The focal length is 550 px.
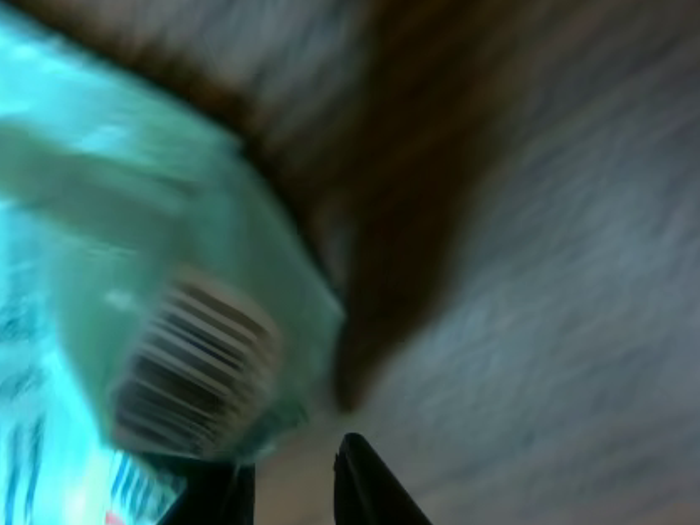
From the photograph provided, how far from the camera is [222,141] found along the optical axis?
0.074 meters

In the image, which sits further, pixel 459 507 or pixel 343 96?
pixel 459 507

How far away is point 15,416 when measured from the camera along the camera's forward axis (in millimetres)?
101

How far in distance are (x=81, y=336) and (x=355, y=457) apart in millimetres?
50

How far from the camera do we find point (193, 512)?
6.4cm

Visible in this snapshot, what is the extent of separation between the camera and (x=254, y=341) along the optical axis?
8.8 cm

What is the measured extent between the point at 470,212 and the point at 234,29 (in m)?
0.041

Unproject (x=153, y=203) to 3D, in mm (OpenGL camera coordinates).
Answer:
(-30, 9, -79)

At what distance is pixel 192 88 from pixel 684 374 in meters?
0.088

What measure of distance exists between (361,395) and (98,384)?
4.8 cm

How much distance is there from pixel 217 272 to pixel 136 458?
0.044m

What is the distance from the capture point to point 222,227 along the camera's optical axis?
3.14 inches

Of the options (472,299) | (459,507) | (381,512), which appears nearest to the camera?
(381,512)

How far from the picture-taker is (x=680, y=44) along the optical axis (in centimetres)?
6.8

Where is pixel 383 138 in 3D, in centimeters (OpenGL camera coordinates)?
(0.4, 1.7, -7.6)

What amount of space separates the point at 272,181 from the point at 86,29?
0.032 metres

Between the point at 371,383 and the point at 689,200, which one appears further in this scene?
the point at 371,383

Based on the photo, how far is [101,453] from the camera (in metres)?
0.100

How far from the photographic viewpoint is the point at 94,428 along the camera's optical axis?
0.322ft

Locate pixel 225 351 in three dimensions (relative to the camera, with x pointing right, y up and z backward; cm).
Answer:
(-2.0, -1.5, -8.8)

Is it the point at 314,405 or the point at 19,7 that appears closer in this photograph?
the point at 19,7

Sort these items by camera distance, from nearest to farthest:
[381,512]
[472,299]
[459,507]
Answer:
[381,512], [472,299], [459,507]

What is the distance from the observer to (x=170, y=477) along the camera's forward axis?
9.9 centimetres
